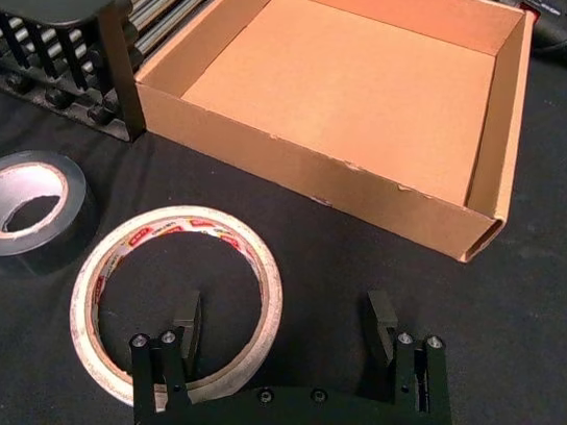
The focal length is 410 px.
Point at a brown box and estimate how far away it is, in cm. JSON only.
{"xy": [363, 86], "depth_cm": 28.7}
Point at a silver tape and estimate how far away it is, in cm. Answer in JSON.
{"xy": [22, 177], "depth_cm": 20.2}
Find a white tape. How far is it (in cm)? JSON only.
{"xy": [133, 232], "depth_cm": 20.1}
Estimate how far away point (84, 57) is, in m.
0.277
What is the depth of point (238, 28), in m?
0.315
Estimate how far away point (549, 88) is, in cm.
29.9
